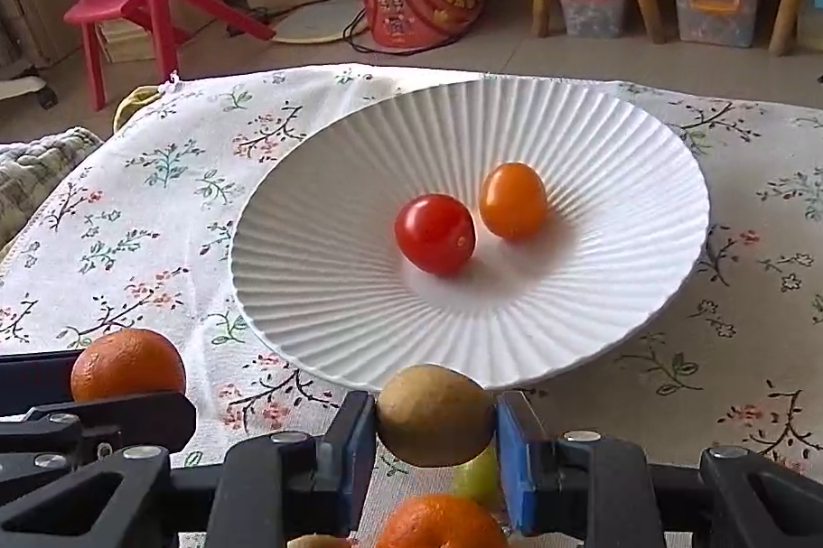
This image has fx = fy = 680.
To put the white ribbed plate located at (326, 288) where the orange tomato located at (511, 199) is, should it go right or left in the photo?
right
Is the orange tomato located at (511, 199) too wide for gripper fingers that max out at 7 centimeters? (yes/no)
No
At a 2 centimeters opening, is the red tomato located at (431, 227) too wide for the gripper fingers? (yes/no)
Yes
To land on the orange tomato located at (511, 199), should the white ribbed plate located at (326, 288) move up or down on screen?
up
